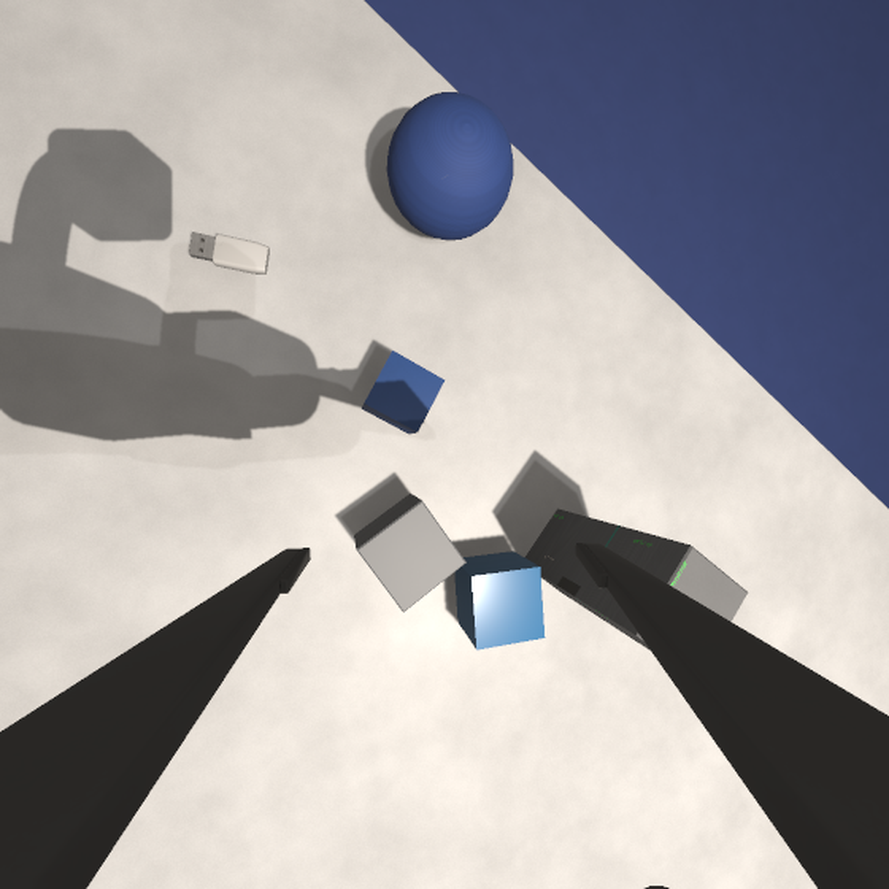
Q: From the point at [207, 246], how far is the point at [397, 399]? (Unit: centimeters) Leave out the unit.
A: 12.9
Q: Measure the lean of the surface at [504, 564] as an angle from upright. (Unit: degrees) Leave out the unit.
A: 1
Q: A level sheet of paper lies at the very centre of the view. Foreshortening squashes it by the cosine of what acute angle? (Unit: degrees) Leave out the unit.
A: 13
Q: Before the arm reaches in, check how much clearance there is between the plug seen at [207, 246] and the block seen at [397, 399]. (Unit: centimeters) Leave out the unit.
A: 8.0
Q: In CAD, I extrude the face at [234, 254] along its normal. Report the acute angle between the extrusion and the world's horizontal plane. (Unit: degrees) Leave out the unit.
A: 89
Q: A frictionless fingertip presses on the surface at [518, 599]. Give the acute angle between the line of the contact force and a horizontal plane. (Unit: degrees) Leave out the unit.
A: 90
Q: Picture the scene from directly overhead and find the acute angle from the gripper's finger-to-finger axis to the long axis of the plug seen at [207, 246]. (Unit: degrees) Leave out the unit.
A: 9
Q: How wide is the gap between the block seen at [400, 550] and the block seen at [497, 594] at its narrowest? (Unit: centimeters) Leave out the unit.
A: 0.8
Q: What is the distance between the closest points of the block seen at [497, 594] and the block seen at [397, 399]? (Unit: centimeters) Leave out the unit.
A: 8.0
